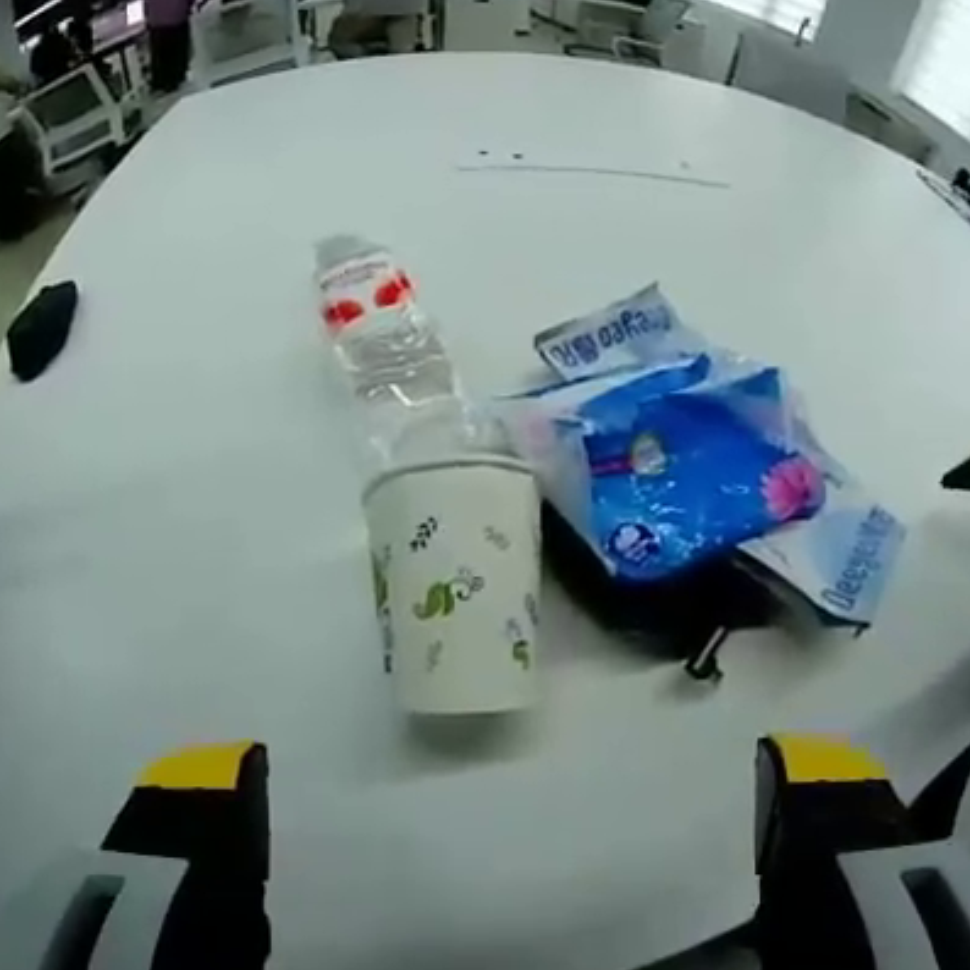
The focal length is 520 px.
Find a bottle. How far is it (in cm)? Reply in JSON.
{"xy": [387, 345], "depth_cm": 22.8}
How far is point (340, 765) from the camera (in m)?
0.185
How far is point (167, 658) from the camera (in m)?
0.194
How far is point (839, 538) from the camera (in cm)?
22.0
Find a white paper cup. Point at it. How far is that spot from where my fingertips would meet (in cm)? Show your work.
Where the fingertips would meet: pixel (501, 719), depth ≈ 12.4 cm
White paper cup: pixel (453, 524), depth ≈ 16.3 cm
Forward = object depth − fingertip depth = 16.3 − 12.4 = 3.9 cm
Right of the fingertips ≈ -1.6 cm
Down from the fingertips ≈ -4.9 cm
Distance = √(forward² + right² + down²) = √(3.9² + (-1.6)² + (-4.9)²) = 6.5 cm
